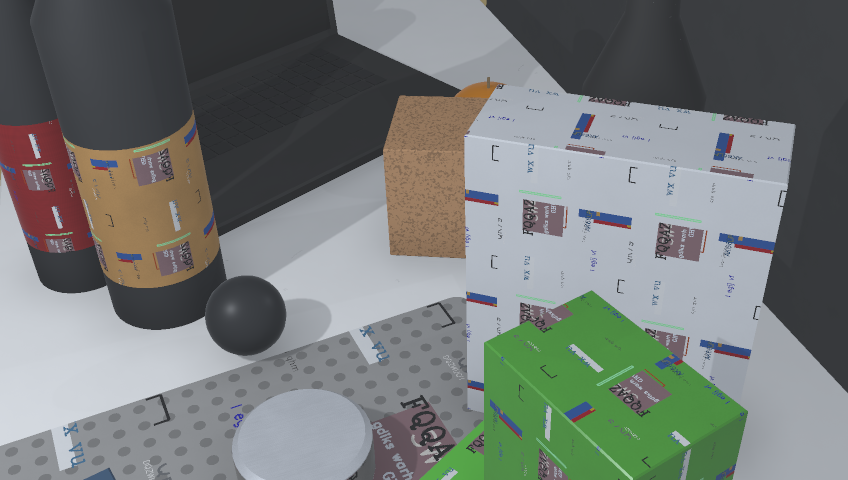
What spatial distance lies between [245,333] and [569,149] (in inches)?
10.83

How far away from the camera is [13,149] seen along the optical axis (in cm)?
68.6

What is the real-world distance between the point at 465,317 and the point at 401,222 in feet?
0.32

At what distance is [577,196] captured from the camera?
1.702ft

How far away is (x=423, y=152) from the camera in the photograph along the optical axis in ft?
2.38

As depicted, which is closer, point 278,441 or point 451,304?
point 278,441

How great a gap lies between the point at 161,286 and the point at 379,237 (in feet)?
0.62

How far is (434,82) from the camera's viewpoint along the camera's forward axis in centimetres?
100.2

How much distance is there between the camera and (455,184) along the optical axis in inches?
29.06

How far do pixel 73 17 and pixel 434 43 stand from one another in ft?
1.89

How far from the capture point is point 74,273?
0.75 m

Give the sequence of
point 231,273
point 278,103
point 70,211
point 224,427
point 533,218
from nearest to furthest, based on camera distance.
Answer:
point 533,218 < point 224,427 < point 70,211 < point 231,273 < point 278,103

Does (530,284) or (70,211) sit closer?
(530,284)

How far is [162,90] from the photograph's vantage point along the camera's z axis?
0.63 meters

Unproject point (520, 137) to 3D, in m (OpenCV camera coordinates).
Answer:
(0.051, -0.055, 0.517)

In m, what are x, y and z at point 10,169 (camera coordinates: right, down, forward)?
(-0.298, -0.051, 0.700)

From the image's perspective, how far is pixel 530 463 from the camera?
0.47 meters
